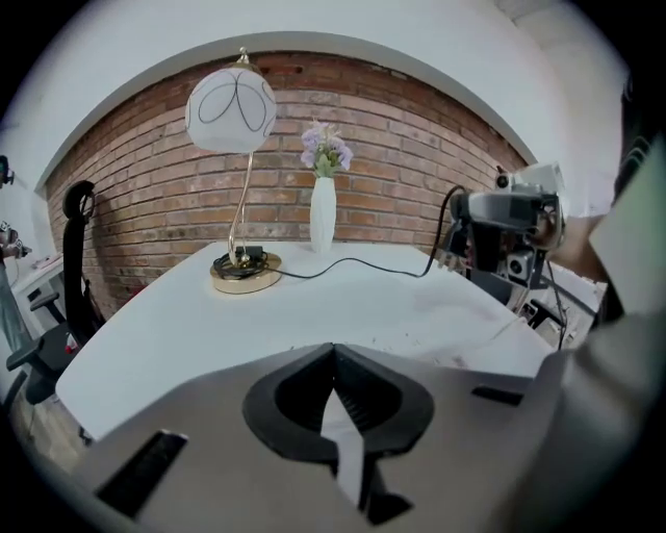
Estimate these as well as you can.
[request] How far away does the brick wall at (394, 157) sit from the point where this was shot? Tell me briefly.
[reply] 495 mm or so.
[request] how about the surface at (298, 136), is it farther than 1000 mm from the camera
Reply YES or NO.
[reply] NO.
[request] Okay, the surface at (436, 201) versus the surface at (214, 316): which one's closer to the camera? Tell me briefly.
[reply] The nearer one is the surface at (214, 316).
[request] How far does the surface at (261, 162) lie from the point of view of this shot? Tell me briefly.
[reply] Estimated at 441 mm.
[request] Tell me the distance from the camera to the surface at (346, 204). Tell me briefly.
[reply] Estimated at 546 mm.
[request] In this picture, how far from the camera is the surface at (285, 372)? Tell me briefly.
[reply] 61 mm.
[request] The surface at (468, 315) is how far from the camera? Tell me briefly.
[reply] I'd estimate 235 mm.
